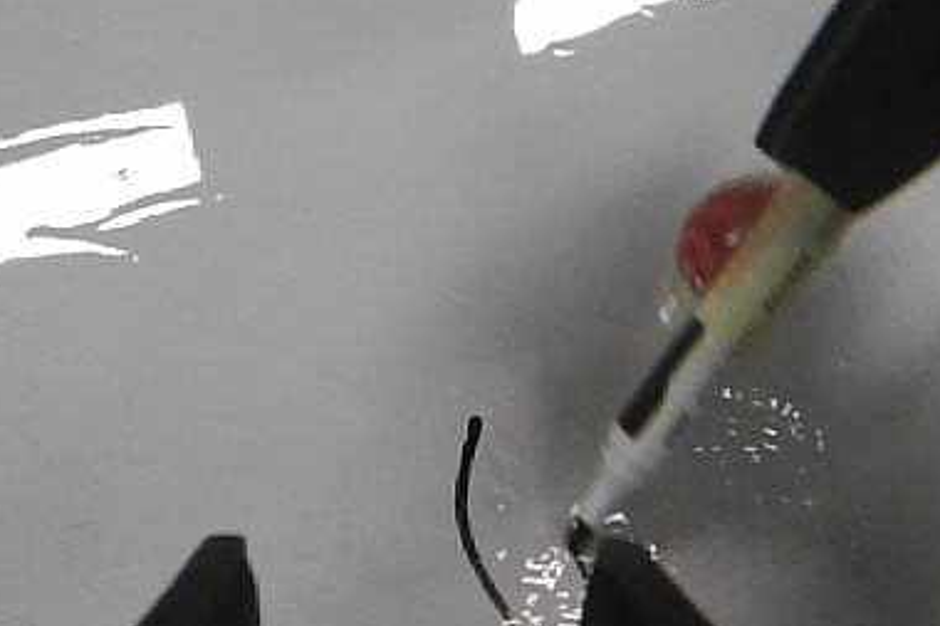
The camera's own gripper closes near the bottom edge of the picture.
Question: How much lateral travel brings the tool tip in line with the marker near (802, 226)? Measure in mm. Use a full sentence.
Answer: The side-to-side move that centers the gripper on the marker near (802, 226) is 75 mm right.

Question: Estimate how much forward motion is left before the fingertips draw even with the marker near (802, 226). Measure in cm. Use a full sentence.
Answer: Counting only the direction the gripper points, the marker near (802, 226) is ahead of the jaw tips by 12.2 cm.

